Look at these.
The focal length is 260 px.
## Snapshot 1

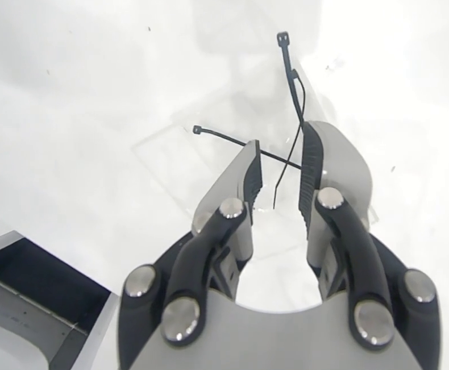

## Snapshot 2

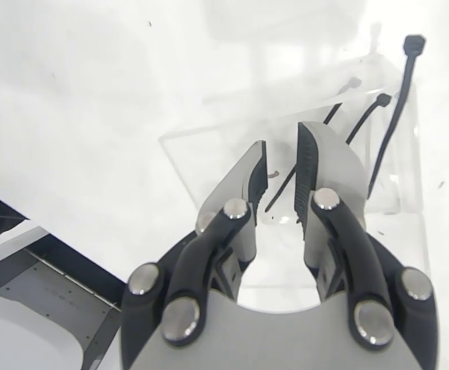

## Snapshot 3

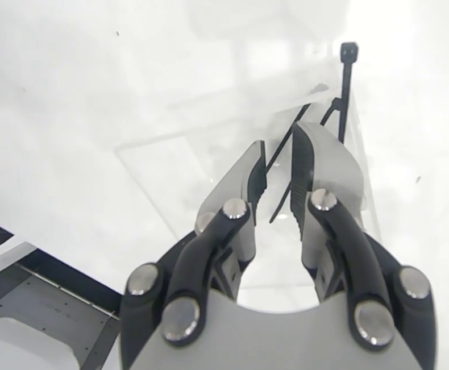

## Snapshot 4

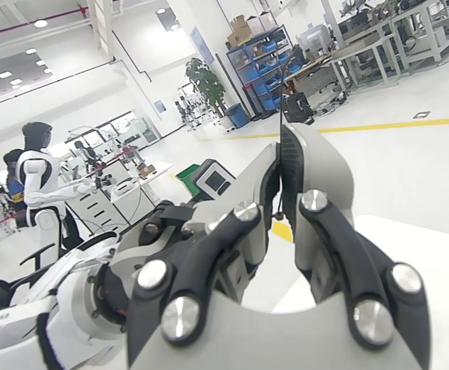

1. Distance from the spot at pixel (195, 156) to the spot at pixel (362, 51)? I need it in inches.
Approximately 138 inches.
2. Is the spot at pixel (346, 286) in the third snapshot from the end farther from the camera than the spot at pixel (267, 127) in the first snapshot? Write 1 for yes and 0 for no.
0
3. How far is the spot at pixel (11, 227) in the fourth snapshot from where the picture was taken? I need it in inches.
Approximately 266 inches.
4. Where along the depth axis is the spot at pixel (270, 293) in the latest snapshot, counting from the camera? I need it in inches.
Approximately 56 inches.
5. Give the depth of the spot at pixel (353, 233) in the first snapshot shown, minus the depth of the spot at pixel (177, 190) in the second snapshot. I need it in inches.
-4 inches.
